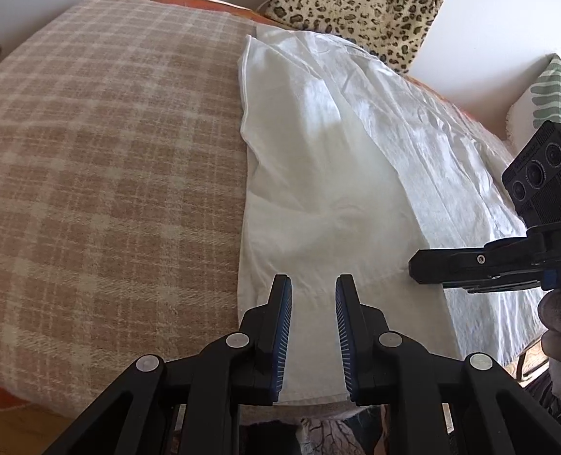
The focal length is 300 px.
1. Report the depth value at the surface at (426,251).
The surface at (426,251) sits about 14.9 cm away.
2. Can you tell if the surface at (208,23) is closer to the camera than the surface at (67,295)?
No.
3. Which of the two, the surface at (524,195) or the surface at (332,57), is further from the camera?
The surface at (332,57) is farther.
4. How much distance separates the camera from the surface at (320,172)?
Around 23.6 cm.
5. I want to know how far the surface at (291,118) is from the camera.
About 25.8 cm.
